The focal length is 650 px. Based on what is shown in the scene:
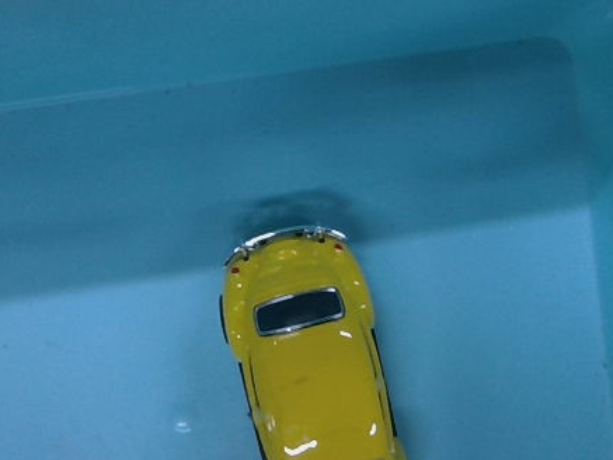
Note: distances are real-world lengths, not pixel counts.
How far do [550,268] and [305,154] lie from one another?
0.095 m

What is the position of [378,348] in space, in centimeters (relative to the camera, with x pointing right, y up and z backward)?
(2.5, -4.1, -22.4)

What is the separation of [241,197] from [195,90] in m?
0.038

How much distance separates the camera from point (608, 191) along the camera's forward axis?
0.214 meters

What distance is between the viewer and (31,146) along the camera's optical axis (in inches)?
8.46

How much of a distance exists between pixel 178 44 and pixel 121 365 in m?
0.108

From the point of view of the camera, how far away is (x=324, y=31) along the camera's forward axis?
0.601 ft

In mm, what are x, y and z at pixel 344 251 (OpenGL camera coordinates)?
(12, -7, -204)

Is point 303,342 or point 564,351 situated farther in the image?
point 564,351

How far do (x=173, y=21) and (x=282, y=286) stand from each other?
79 mm

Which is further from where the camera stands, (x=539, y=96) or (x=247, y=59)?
(x=539, y=96)

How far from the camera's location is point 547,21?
0.207 meters

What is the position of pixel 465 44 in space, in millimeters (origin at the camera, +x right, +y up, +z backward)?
(53, 62, -217)

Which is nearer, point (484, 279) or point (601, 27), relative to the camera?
point (601, 27)

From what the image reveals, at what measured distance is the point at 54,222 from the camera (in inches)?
8.53

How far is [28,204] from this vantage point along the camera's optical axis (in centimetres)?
21.6

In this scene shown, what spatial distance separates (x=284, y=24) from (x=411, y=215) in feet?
0.265

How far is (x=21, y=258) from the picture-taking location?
217mm

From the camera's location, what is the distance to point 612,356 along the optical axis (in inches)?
8.86

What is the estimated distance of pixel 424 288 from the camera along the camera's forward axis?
22.4 centimetres

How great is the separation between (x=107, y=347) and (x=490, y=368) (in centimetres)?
13.1
